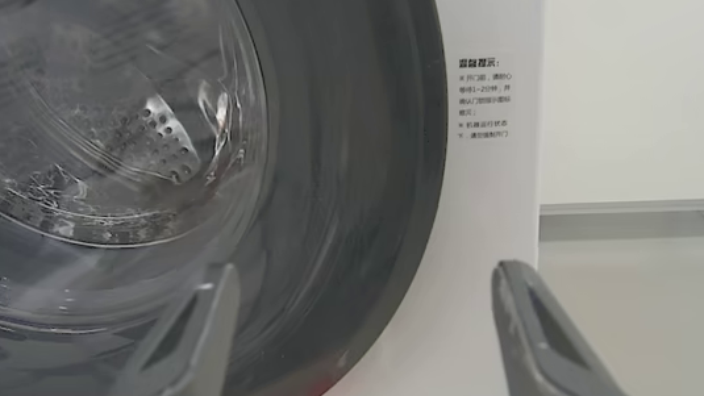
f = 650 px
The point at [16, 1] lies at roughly 40cm from the camera.
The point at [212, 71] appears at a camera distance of 40cm.
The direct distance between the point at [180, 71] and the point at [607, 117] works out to 75cm.
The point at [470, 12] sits 35cm from the camera.
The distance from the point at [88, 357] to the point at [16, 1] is 22cm.
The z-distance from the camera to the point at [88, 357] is 42cm.
